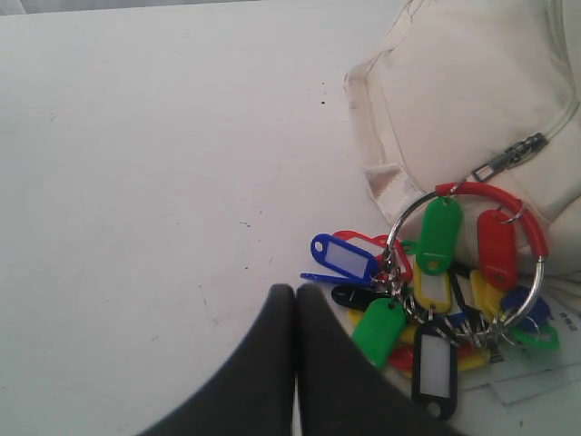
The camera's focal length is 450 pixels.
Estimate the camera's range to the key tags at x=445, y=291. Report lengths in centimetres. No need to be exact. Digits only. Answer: 26
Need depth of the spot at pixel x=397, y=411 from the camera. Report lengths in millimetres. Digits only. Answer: 65
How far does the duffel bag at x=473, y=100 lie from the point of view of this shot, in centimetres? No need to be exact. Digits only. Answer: 29
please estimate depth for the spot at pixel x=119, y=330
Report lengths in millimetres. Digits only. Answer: 267
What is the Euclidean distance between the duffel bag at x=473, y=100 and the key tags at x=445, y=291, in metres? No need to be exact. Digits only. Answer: 0.12
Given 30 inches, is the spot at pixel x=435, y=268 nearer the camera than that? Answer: Yes.
